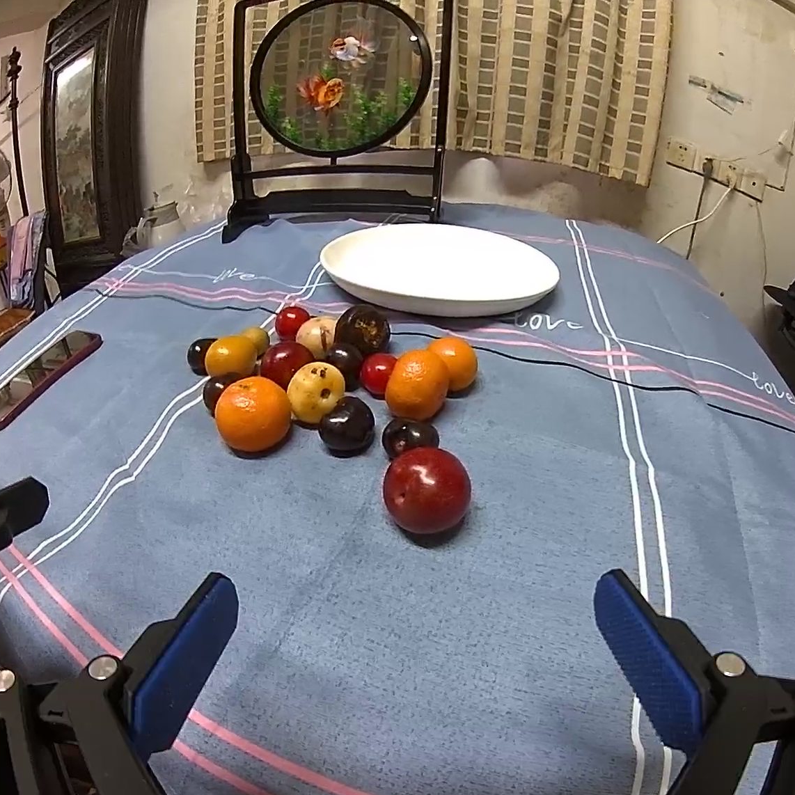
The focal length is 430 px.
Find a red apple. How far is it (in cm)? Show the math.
Position in the image: (425, 490)
Edge pixels: (383, 490), (470, 490)
Size in the image = 470 − 383 = 87 px
Real size ≈ 4.1 cm
Distance = focal length × real size ÷ size in the image = 430 × 4.1 ÷ 87 = 20.3 cm
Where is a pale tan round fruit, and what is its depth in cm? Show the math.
Position in the image: (317, 386)
Edge pixels: (292, 412), (336, 368)
Size in the image = √((336 − 292)² + (412 − 368)²) = 62 px
Real size ≈ 3.8 cm
Distance = focal length × real size ÷ size in the image = 430 × 3.8 ÷ 62 = 26.4 cm
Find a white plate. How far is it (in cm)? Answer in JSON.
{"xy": [414, 266], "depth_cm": 46.7}
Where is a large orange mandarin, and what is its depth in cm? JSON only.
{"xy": [251, 411], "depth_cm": 22.6}
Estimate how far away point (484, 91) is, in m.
0.863
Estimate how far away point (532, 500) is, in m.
0.226
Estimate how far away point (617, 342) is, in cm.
33.9
